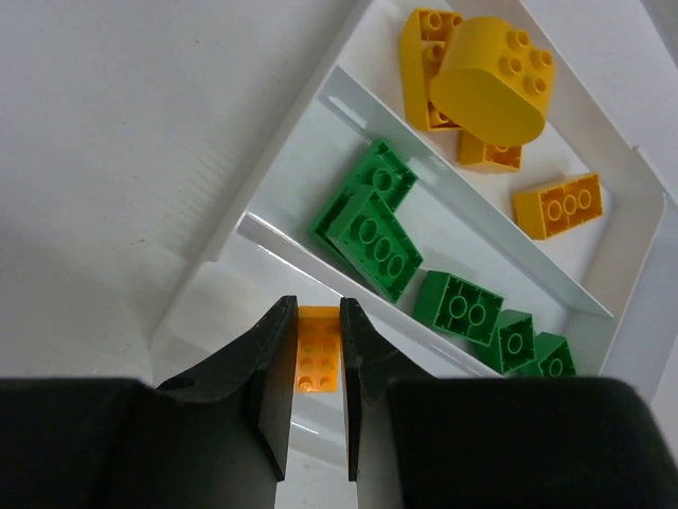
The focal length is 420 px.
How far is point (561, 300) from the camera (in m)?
0.306
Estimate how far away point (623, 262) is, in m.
0.305
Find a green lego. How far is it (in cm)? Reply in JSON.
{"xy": [456, 306], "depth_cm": 24.2}
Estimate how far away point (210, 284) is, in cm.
19.5
